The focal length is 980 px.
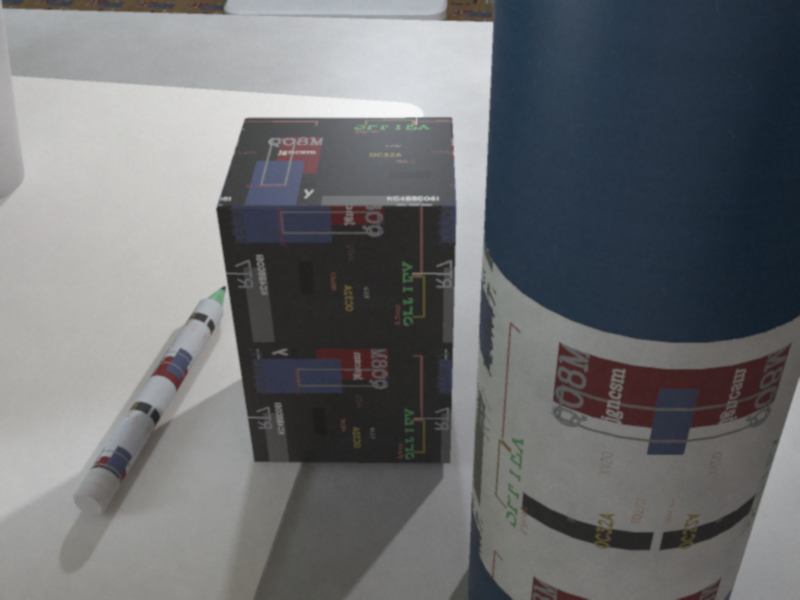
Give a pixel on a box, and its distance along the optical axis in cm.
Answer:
(343, 286), 34.4 cm

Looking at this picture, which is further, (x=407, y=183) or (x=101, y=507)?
(x=101, y=507)

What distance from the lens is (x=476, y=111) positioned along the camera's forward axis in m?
0.652

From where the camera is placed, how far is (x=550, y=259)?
0.223 m

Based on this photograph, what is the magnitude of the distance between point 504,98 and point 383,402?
182 mm

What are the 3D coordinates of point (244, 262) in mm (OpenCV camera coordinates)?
(-54, -13, 338)

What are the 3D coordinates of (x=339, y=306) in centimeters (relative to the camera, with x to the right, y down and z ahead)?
(-2.2, 0.2, 34.9)

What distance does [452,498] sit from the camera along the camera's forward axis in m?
0.387

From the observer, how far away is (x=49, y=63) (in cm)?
72.3

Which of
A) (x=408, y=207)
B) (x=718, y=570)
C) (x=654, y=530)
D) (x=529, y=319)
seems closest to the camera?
(x=529, y=319)

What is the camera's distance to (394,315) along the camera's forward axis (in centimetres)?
35.1

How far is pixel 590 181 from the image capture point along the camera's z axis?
0.672ft

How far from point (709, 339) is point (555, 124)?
61 millimetres

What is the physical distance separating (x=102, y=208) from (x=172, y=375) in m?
0.171

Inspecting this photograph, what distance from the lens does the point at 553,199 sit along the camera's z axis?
21.4cm

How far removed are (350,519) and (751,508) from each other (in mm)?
159

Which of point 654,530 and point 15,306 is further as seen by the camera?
point 15,306

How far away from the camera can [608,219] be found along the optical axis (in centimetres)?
20.8
